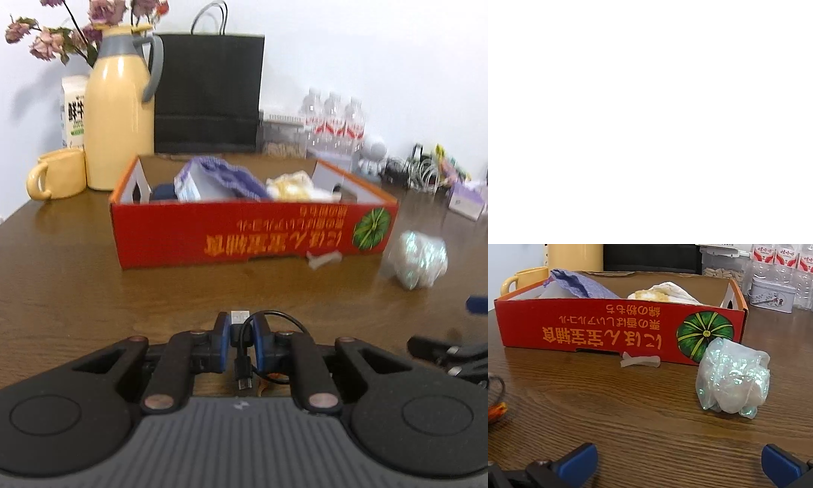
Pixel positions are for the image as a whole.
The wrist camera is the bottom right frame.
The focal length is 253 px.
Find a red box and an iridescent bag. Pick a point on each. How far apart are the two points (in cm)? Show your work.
Red box: at (619, 331), depth ≈ 26.7 cm
Iridescent bag: at (733, 380), depth ≈ 18.2 cm
Difference in the image plane ≈ 11.9 cm
Depth difference = 26.7 − 18.2 = 8.5 cm
Straight-line distance = √(difference in the image plane² + depth difference²) = √(11.9² + 8.5²) = 14.6 cm
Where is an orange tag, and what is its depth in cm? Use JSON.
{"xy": [495, 412], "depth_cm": 17.7}
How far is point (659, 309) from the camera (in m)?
0.247
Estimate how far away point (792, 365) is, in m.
0.312
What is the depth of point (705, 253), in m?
0.531
